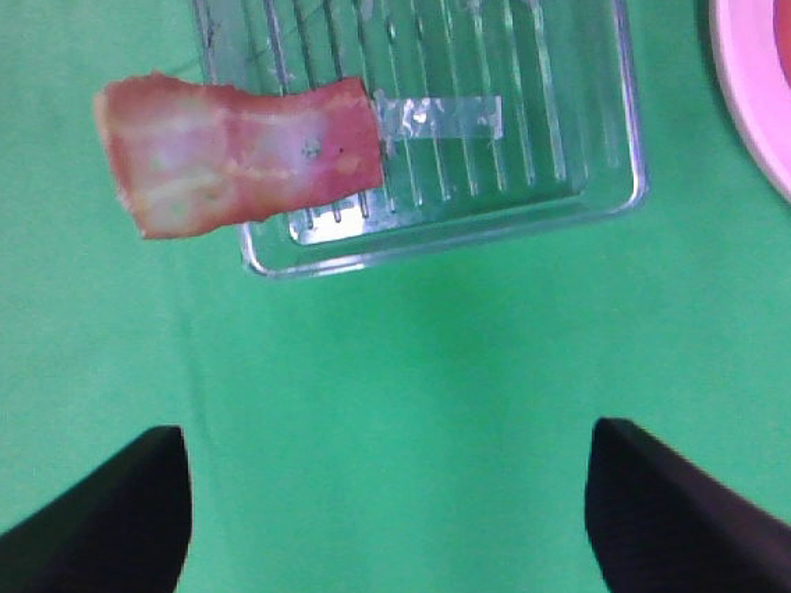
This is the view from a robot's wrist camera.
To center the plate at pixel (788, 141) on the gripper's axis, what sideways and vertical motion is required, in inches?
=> 5.7 to the right, 1.4 up
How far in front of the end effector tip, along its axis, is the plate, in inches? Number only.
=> 5.6
